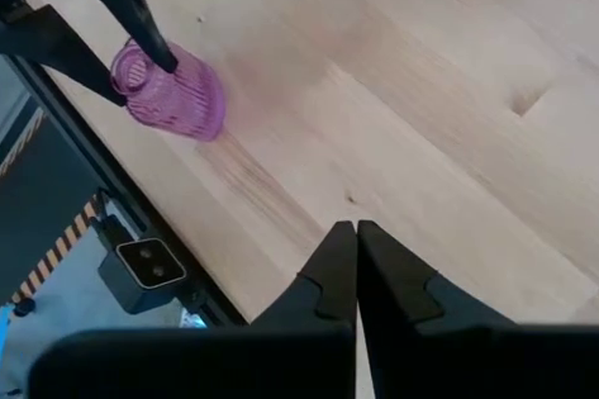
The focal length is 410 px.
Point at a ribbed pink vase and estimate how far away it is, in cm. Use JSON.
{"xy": [176, 101], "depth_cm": 27.9}
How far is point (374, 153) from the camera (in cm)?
28.2
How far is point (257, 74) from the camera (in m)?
0.319
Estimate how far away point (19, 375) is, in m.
1.471
